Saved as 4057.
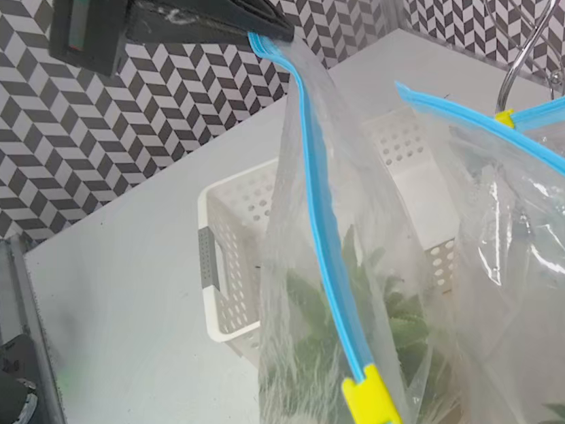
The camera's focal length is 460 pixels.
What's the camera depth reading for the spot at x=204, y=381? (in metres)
Looks like 0.469 m.

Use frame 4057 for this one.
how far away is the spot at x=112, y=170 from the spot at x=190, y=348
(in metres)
I'd say 0.382 m.

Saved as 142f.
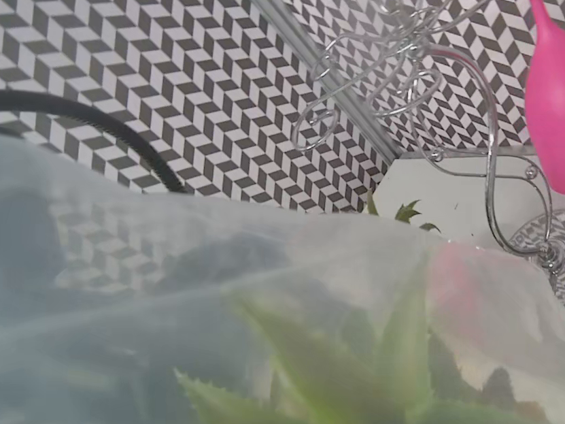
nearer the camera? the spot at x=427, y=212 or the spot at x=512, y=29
Closer: the spot at x=512, y=29

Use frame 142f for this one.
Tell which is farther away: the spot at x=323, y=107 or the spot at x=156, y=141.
Looks like the spot at x=323, y=107.

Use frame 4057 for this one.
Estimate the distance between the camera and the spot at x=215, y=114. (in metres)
0.826 m, roughly.

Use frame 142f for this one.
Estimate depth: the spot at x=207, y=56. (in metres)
0.786 m or so.

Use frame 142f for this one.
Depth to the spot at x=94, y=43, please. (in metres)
About 0.715 m from the camera.

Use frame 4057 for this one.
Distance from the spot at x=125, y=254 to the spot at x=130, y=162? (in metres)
About 0.199 m apart.

